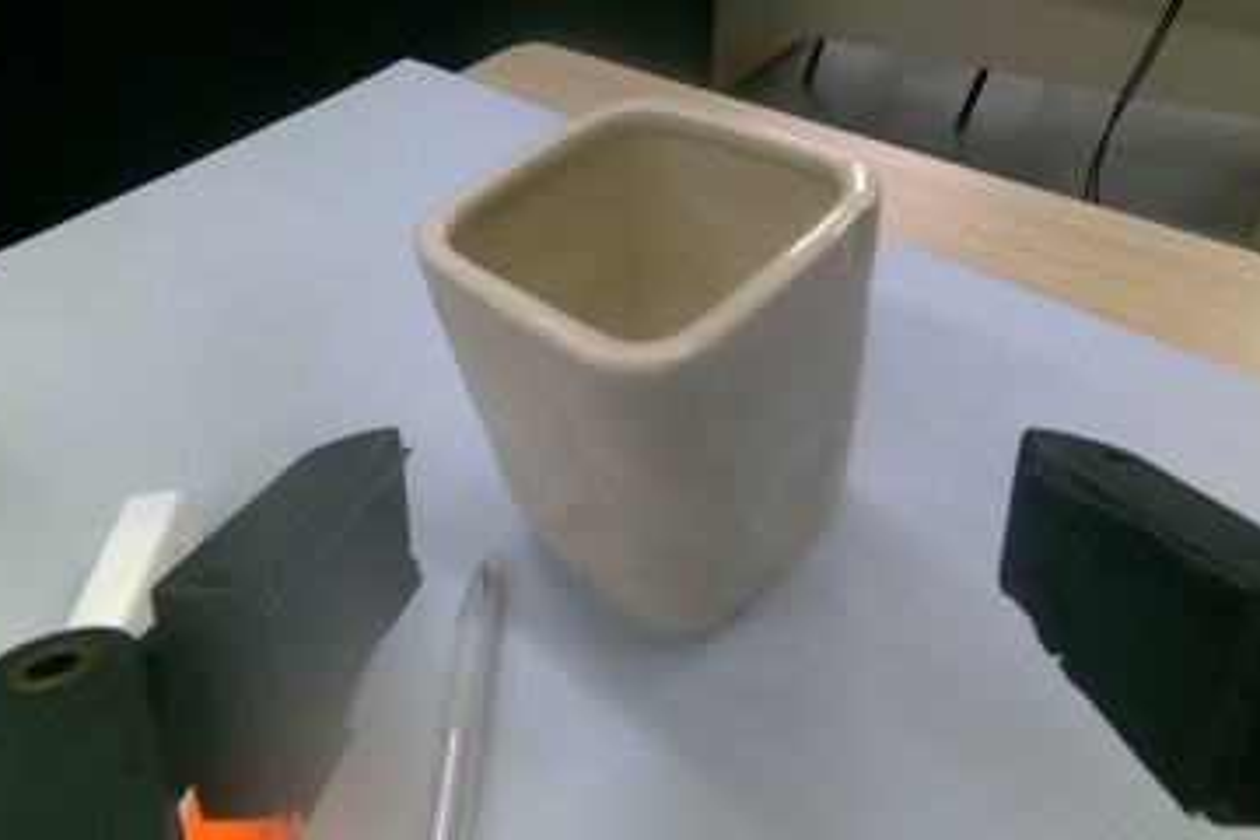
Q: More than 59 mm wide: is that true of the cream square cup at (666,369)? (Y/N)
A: Y
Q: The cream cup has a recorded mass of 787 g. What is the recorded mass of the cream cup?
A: 787 g
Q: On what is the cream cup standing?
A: The cream cup is standing on a pale, sheet-like covering laid over a wooden table.
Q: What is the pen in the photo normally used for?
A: A pen is normally used for writing or drawing with ink.
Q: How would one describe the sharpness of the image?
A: Somewhat soft and grainy
